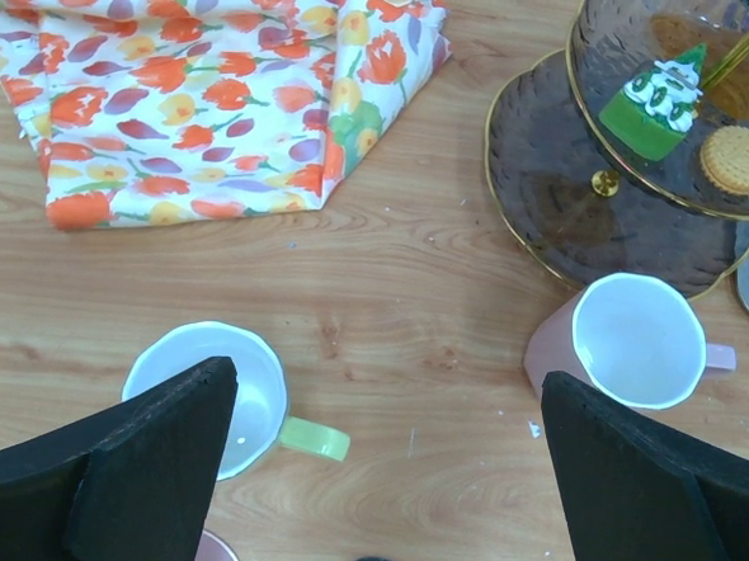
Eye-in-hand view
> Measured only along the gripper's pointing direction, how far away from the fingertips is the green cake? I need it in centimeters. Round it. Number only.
22
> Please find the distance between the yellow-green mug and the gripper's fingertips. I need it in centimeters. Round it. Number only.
16
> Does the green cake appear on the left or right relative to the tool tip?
right
